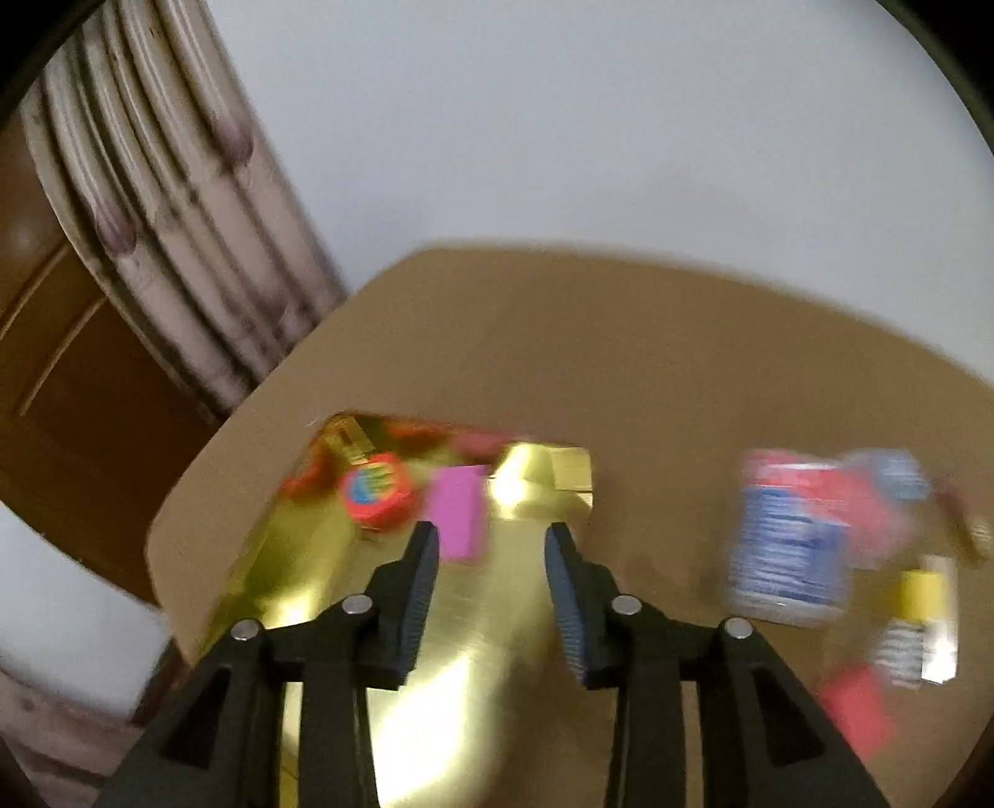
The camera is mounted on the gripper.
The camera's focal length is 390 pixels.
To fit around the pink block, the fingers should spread 0.041 m.
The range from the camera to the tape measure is 0.245 m.
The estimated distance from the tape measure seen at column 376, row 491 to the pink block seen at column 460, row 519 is 0.060 m.
